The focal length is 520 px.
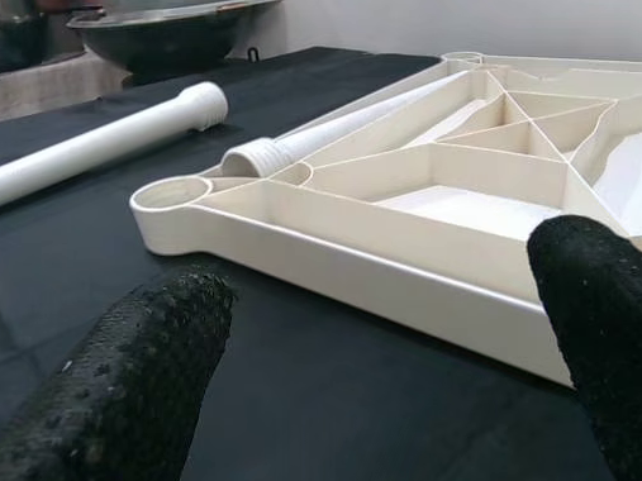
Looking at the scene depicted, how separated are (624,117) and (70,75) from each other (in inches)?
43.17

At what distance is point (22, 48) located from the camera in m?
1.09

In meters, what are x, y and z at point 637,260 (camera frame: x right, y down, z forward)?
(0.048, 0.003, 0.075)

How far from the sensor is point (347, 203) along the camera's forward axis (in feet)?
1.07

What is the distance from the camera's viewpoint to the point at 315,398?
0.760ft

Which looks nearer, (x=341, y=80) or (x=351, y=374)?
(x=351, y=374)

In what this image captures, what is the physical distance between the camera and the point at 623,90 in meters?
0.52

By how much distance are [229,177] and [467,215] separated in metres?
0.18

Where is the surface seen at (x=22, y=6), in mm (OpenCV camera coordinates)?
(-626, -491, 1093)

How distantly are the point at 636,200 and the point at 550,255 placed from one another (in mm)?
303

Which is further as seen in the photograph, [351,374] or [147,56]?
[147,56]

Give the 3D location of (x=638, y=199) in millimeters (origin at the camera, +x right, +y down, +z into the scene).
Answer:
(218, -28, 338)

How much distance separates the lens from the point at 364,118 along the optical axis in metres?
0.47

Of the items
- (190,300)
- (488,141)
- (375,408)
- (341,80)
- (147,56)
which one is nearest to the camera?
(190,300)

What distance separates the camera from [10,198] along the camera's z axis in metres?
0.44

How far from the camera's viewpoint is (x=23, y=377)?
0.862 ft

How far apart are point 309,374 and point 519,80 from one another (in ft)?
1.64

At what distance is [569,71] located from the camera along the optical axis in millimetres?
563

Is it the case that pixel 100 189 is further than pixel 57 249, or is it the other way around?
pixel 100 189

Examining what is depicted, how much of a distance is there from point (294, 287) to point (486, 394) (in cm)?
13.0

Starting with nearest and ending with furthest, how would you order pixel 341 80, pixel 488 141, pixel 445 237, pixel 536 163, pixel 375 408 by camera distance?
pixel 375 408
pixel 445 237
pixel 536 163
pixel 488 141
pixel 341 80

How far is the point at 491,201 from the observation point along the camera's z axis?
364mm

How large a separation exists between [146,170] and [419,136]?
263mm
